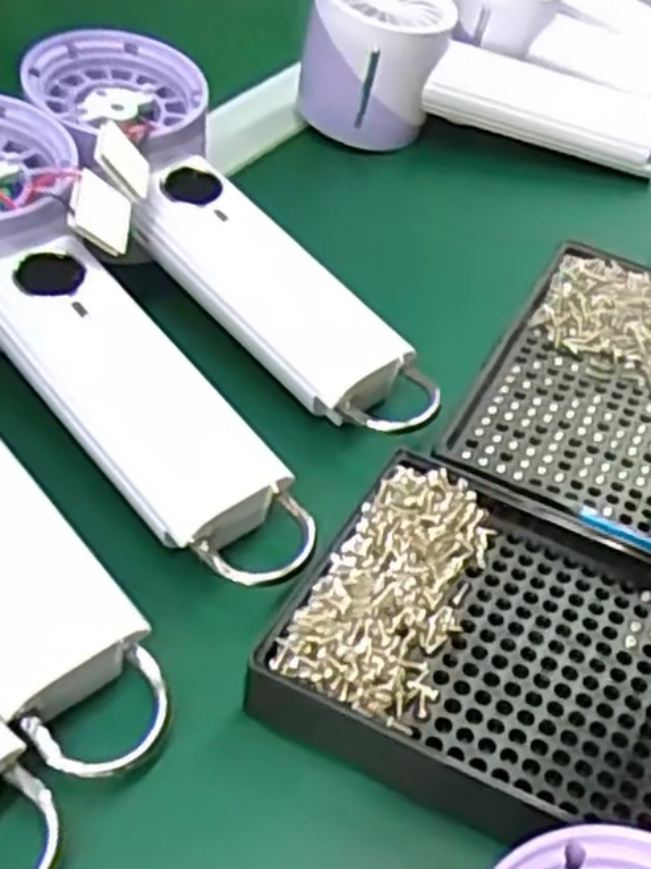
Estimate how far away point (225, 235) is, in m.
0.318
